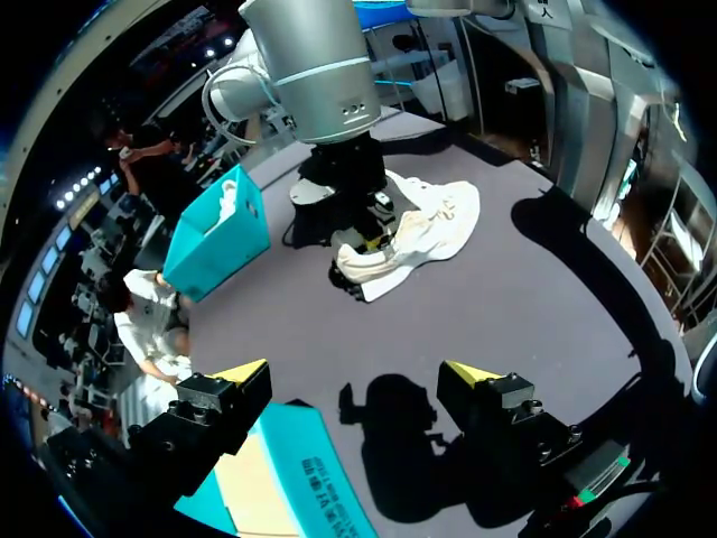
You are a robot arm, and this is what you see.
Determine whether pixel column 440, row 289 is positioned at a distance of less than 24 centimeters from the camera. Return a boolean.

False

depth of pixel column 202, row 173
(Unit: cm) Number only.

170.3

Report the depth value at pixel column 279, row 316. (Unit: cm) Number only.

44.8

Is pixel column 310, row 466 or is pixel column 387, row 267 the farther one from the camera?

pixel column 387, row 267

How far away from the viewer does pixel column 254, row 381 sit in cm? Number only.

7.8

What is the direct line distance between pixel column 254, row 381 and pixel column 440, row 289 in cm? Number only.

32.9

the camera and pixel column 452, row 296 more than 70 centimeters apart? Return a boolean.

False

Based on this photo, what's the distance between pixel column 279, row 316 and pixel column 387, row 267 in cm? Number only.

24.0

